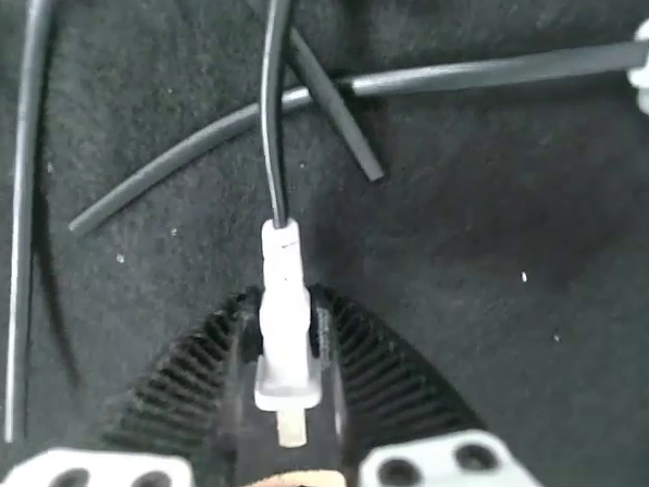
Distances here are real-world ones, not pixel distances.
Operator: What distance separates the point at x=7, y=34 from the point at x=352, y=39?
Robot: Looks like 8 centimeters.
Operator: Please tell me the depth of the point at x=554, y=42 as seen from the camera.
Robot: It's about 10 centimeters away.
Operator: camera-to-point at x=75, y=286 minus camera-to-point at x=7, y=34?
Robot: That's about 3 centimeters.
